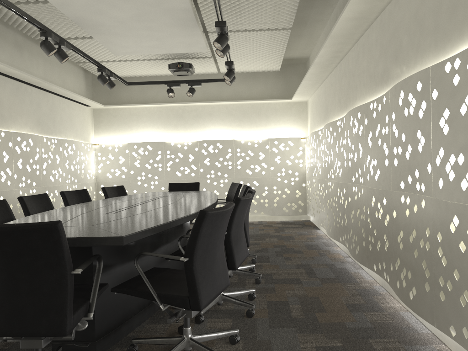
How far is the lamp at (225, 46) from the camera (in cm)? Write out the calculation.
Edge pixels: (220, 34), (223, 57)
Actual span ~ 20.1 cm
Span in the image = sqrt((223 - 220)**2 + (57 - 34)**2) = 23 px
Focal length ~ 410 px
Distance from the camera = focal length * actual span / span in the image = 410 * 20.1 / 23 = 358.3 cm
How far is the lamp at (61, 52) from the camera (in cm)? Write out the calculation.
Edge pixels: (58, 43), (67, 60)
Actual span ~ 16.6 cm
Span in the image = sqrt((67 - 58)**2 + (60 - 43)**2) = 19 px
Distance from the camera = focal length * actual span / span in the image = 410 * 16.6 / 19 = 358.2 cm
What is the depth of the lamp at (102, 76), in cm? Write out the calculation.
Edge pixels: (97, 67), (106, 83)
Actual span ~ 20.9 cm
Span in the image = sqrt((106 - 97)**2 + (83 - 67)**2) = 18 px
Distance from the camera = focal length * actual span / span in the image = 410 * 20.9 / 18 = 476.1 cm
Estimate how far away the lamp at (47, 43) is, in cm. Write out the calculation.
Edge pixels: (39, 30), (54, 53)
Actual span ~ 22.4 cm
Span in the image = sqrt((54 - 39)**2 + (53 - 30)**2) = 27 px
Distance from the camera = focal length * actual span / span in the image = 410 * 22.4 / 27 = 340.1 cm
